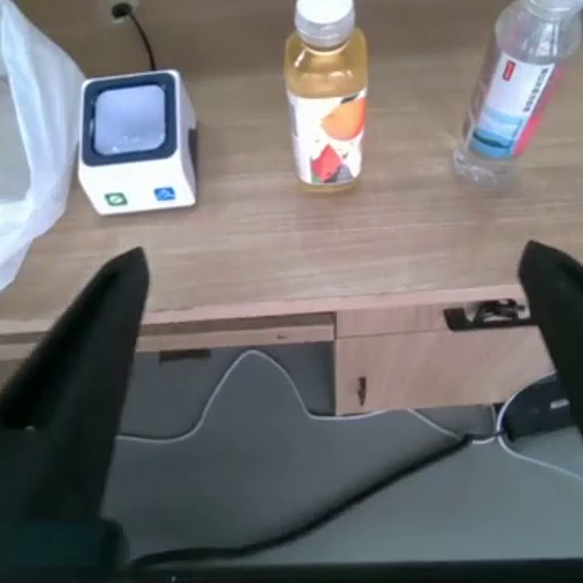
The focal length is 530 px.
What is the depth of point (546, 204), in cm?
47.8
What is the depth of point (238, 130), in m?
0.508
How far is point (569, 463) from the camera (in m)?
1.049
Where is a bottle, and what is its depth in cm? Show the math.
Pixel: (314, 80)
Endpoints: (289, 96), (366, 96)
Size in the image = 366 - 289 = 77 px
True size ≈ 5.8 cm
Distance from the camera = focal length × true size / size in the image = 530 × 5.8 / 77 = 39.9 cm
